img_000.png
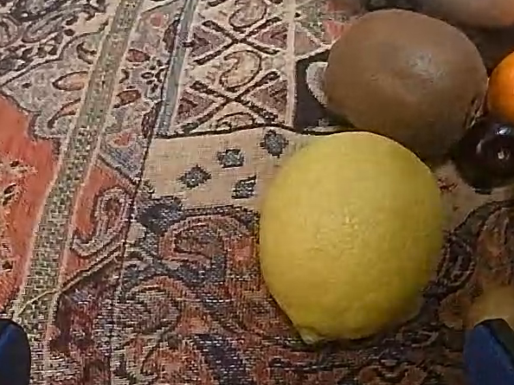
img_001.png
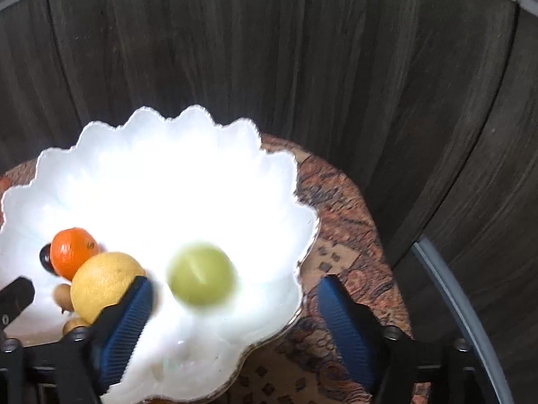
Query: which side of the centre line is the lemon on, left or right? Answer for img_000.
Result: right
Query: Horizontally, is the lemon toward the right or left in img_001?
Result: left
